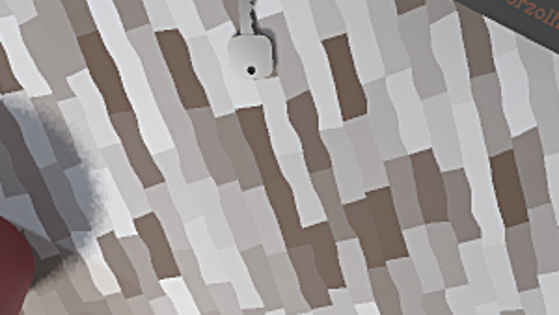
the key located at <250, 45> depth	34.7 cm
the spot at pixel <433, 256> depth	38.7 cm
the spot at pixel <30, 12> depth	35.3 cm
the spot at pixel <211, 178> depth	37.9 cm
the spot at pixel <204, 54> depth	35.4 cm
